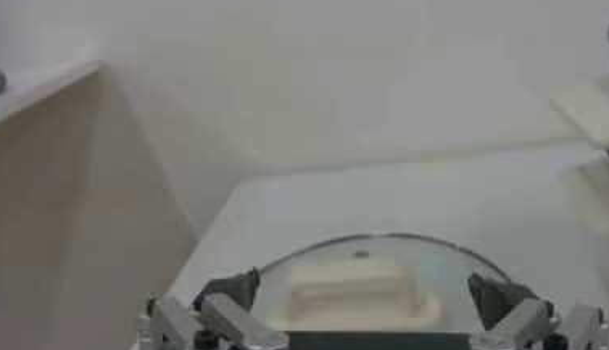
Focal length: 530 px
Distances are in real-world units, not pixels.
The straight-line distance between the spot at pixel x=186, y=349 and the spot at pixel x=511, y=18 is 0.592 meters.
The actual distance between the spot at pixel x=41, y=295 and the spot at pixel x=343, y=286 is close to 0.790 meters.
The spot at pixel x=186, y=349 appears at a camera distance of 0.152 meters.
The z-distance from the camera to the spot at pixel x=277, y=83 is 0.719 meters.
